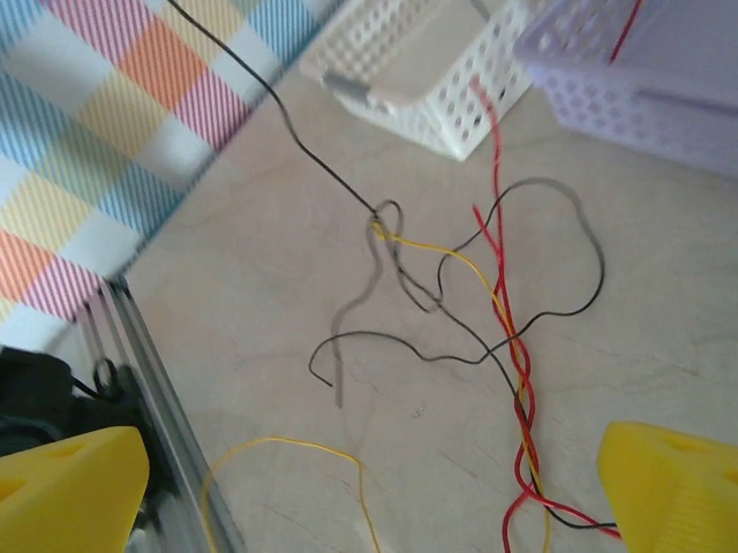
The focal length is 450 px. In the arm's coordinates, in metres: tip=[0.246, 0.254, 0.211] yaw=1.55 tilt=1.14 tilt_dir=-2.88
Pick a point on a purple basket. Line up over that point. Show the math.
Purple basket: at (664, 100)
Going straight down, the gripper lands at: (568, 529)
Offset right in the image: about 0.109 m
Offset up in the image: about 0.186 m
Image right, in the arm's axes = (cos(yaw), sin(yaw)) = (cos(1.55), sin(1.55)) = (0.021, 1.000)
Image up, in the arm's axes = (-sin(yaw), cos(yaw)) = (-1.000, 0.021)
Move = offset right * image right + offset up * image up = 0.109 * (0.021, 1.000) + 0.186 * (-1.000, 0.021) = (-0.184, 0.113) m
Goal = tip + move = (0.246, 0.254) + (-0.184, 0.113) = (0.062, 0.367) m
Length of the move = sqrt((-0.184)^2 + 0.113^2) = 0.216 m
Lined up before the move (within 0.02 m)? 0.216 >= 0.02, so no
